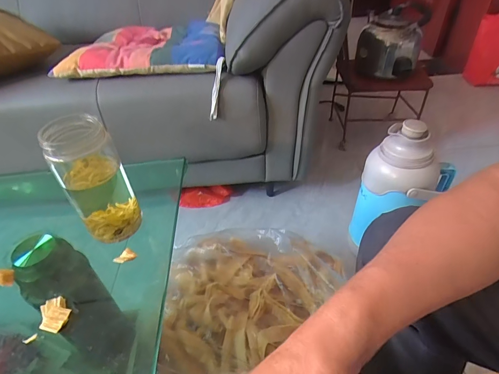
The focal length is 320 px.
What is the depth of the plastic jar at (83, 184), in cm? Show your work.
Edge pixels: (60, 117), (122, 240)
True size ~ 16.2 cm
Size in pixels = sqrt((122 - 60)**2 + (240 - 117)**2) = 138 px
Distance = focal length * true size / size in pixels = 320 * 16.2 / 138 = 37.6 cm
